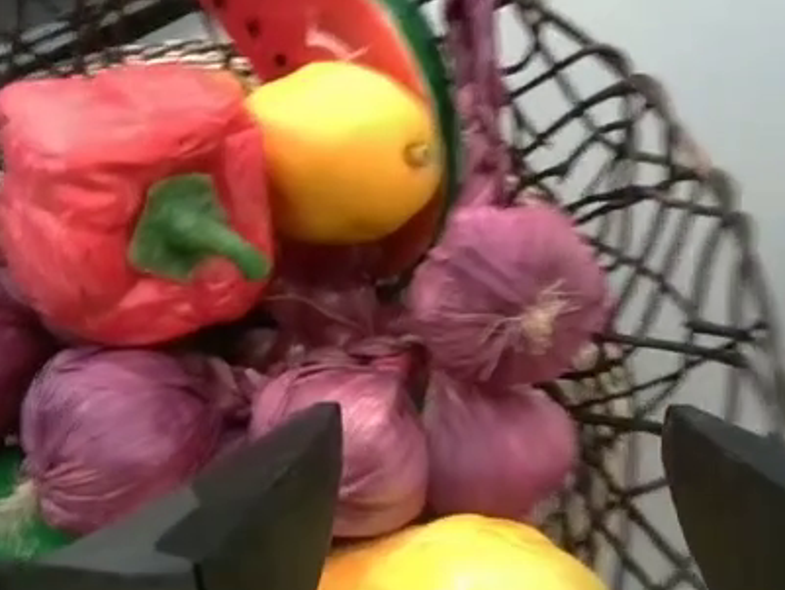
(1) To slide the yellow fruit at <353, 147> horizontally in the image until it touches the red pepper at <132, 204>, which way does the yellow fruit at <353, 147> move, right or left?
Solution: left
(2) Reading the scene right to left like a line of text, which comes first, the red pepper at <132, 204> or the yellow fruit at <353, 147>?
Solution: the yellow fruit
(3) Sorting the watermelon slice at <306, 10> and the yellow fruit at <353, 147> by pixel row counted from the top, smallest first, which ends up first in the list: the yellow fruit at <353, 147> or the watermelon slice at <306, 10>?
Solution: the watermelon slice
